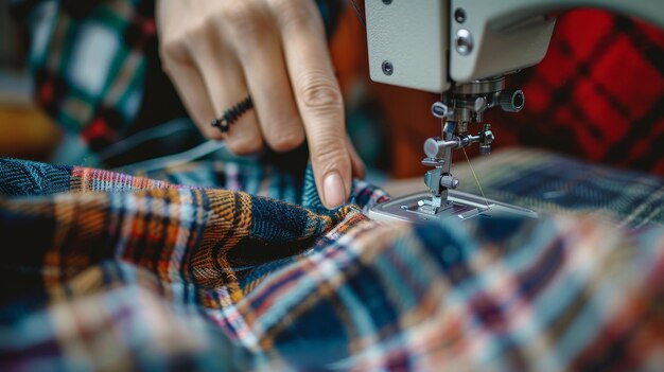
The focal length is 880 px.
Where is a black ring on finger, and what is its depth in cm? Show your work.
Pixel: (232, 114)
Opposite edges: (215, 127), (250, 100)
Span in pixels = √((250 − 215)² + (127 − 100)²) = 44 px
Real span ≈ 1.8 cm
Distance from the camera = focal length × real span / span in pixels = 880 × 1.8 / 44 = 36.0 cm
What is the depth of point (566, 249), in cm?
21.4
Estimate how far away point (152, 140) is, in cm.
40.3
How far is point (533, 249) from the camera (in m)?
0.217
